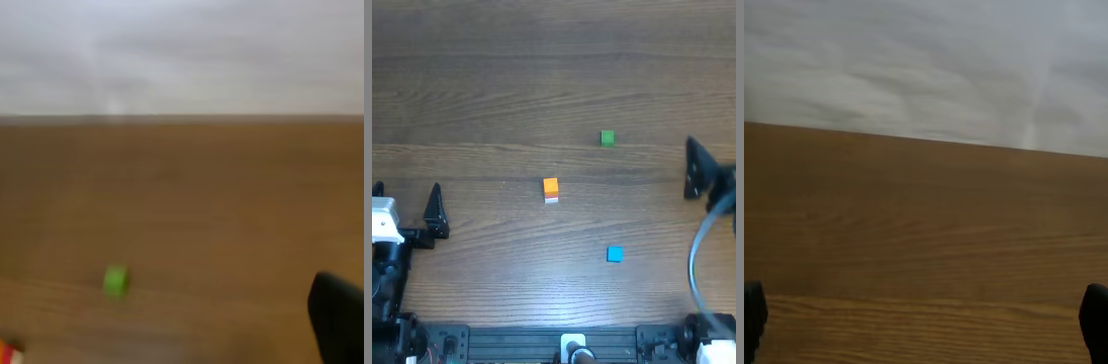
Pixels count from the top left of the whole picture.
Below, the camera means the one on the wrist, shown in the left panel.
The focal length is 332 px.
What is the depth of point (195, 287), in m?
0.455
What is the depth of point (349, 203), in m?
0.511
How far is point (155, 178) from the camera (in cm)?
59.6
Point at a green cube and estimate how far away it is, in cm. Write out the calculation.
Location: (115, 280)
Edges: (113, 296), (119, 266)
Span in pixels = √((119 - 113)² + (296 - 266)²) = 31 px
Physical span ≈ 4.3 cm
Depth = focal length × physical span / span in pixels = 332 × 4.3 / 31 = 46.1 cm
